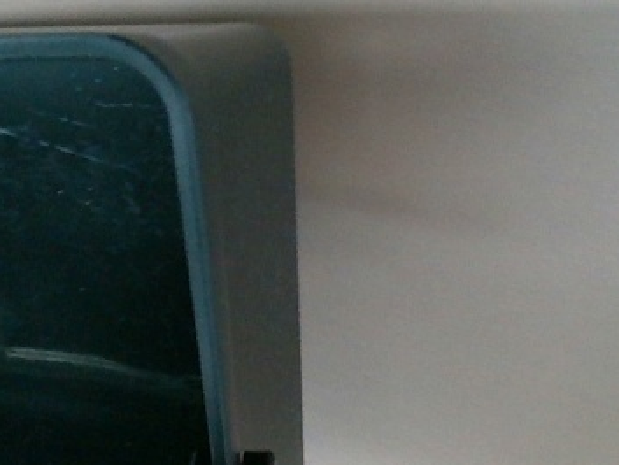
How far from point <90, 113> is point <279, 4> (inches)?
3.5 inches
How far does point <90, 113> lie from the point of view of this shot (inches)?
9.4 inches
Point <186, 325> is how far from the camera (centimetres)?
27.6 centimetres
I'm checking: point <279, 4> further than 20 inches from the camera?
nope
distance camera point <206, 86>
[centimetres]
13.0 centimetres
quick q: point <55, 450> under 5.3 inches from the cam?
nope
